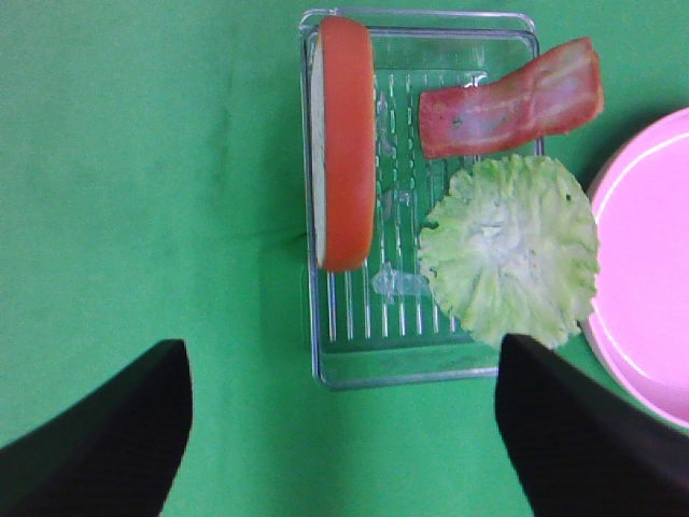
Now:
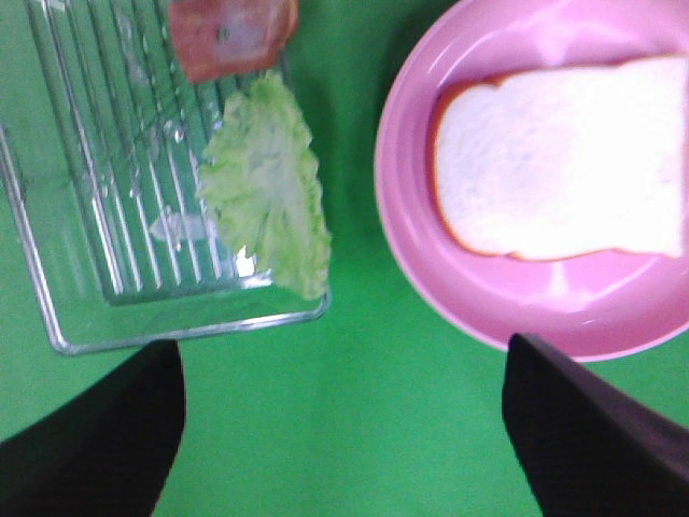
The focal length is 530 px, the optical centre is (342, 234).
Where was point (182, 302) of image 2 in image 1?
[386, 353]
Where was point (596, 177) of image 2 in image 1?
out of view
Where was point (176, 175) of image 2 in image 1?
[399, 235]
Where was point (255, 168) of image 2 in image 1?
[472, 235]
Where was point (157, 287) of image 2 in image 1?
[367, 337]
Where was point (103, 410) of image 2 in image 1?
on the gripper
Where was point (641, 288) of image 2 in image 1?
out of view
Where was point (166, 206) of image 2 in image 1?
[387, 261]
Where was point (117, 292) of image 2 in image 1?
[332, 340]
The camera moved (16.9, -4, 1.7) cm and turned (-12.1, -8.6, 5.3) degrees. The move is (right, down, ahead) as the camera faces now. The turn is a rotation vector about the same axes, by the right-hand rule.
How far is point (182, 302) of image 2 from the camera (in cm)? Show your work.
In image 1: (386, 353)
Lens distortion: small
Corrected for the turn = (386, 353) rotated by (12.1, 8.6, -5.3) degrees = (472, 232)
Parallax in x = 472 - 182 = 290 px
Pixels from centre = 472 - 342 = 130 px
Depth = (focal length * move right - pixels from centre * move ahead) / parallax = (530 * 16.9 - 130 * 1.7) / 290 = (8957 - 221) / 290 = 8736 / 290 = 30.1 cm
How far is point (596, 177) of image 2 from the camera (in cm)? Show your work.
In image 1: out of view, so can't triangulate
Depth ≈ 27.1 cm
